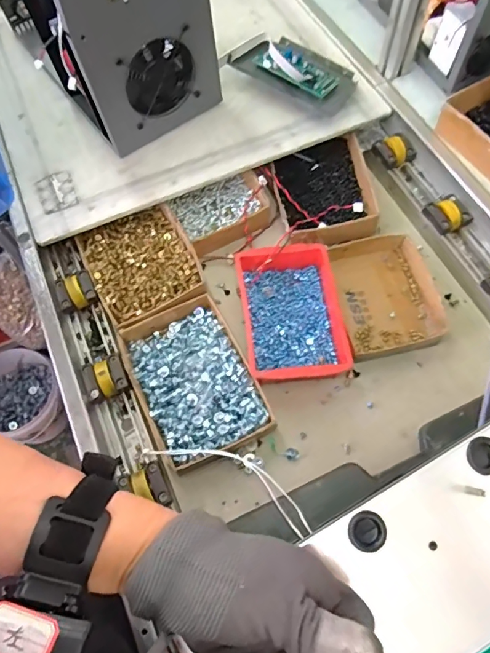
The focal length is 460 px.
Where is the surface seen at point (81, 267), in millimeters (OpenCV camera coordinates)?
(-252, -91, 703)

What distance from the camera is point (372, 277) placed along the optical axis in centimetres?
69.7

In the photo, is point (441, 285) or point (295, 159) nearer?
point (441, 285)

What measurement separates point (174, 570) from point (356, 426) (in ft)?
1.381

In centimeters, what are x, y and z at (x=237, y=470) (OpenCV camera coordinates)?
(-0.9, 18.7, 59.1)

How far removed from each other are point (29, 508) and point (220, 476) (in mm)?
359

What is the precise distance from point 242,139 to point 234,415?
446 mm

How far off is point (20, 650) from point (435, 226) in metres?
0.690

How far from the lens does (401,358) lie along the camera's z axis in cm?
65.1

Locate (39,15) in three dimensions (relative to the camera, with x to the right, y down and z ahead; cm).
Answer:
(-30.2, -45.8, 66.8)

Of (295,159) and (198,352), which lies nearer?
(198,352)

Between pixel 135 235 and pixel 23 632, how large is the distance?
0.589 meters

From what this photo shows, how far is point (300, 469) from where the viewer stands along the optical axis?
0.594m

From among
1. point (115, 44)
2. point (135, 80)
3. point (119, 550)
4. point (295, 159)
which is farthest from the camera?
point (295, 159)

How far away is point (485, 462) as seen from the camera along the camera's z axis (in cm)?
32.1

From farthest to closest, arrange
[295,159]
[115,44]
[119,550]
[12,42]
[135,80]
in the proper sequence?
[12,42], [295,159], [135,80], [115,44], [119,550]

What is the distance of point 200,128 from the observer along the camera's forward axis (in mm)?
755

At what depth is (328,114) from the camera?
746 millimetres

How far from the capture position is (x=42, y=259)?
0.702 metres

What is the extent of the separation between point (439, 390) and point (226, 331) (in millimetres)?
305

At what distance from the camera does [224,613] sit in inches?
8.92

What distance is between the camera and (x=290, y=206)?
2.413 feet

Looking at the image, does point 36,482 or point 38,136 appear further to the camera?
point 38,136
